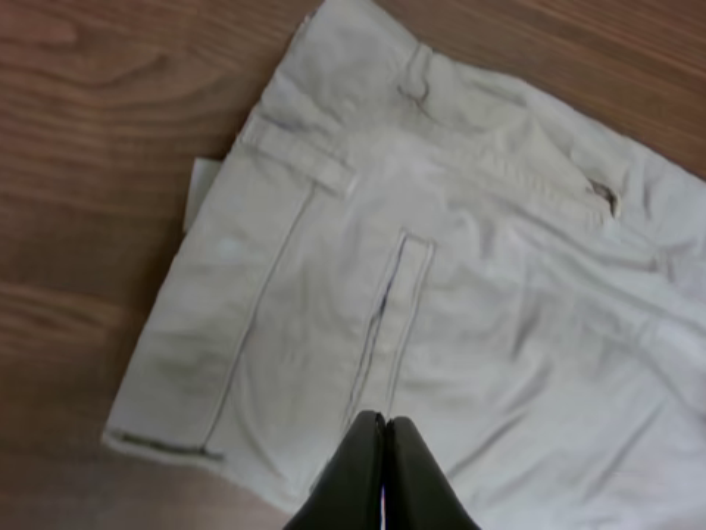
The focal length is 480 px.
The estimated depth of point 44,27 from the camera is 0.23 m.
In the real scene, point 178,340 and point 199,27 are separated by 0.15 m, point to point.
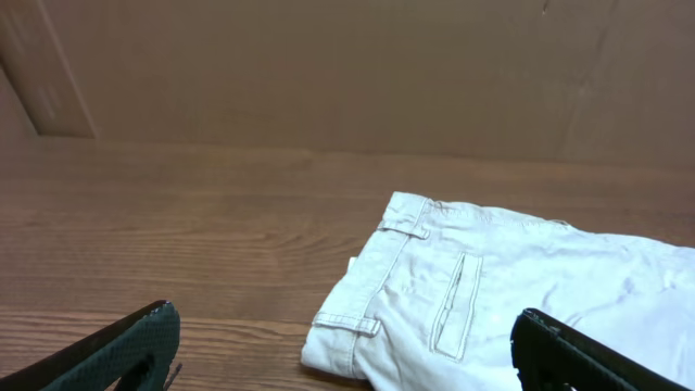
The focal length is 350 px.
The estimated depth of point 194,222 from the camera is 0.41 m.
In the real scene, point 393,335 and point 626,239 are separated by 0.30 m, point to point.
